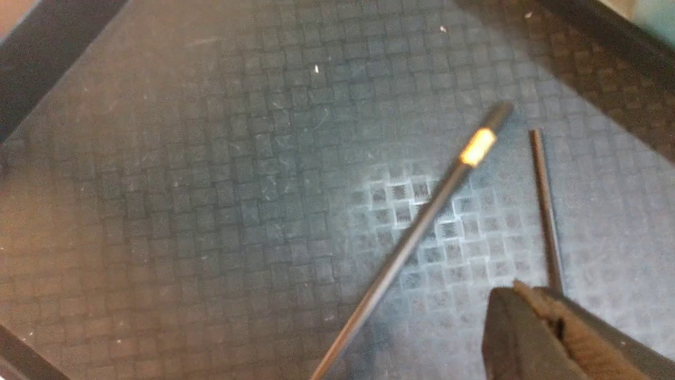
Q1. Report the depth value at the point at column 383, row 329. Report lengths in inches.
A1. The point at column 383, row 329 sits about 8.8 in away.

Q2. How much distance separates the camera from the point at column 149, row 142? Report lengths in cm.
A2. Around 23.2 cm.

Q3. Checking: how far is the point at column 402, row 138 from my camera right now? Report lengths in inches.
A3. About 9.5 in.

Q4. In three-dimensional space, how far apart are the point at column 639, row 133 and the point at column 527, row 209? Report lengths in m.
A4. About 0.073 m.

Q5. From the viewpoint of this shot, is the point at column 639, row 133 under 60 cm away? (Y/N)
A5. Y

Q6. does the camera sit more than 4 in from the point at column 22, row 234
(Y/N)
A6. Y

